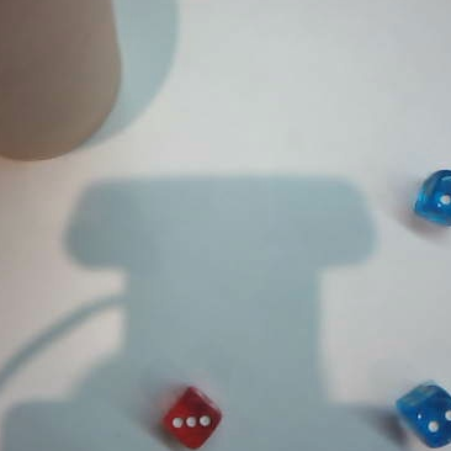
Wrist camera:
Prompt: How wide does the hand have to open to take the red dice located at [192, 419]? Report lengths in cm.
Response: 1.2 centimetres

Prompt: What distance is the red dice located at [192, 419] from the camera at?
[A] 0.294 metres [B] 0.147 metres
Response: B

